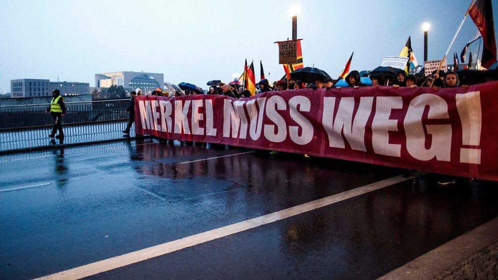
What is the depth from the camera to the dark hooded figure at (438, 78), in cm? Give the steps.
Edges: (438, 70), (438, 87)
True size across the view ≈ 37.6 cm
Size in the image = 87 - 70 = 17 px
Focal length ≈ 380 px
Depth = focal length · true size / size in the image = 380 · 37.6 / 17 = 840.5 cm
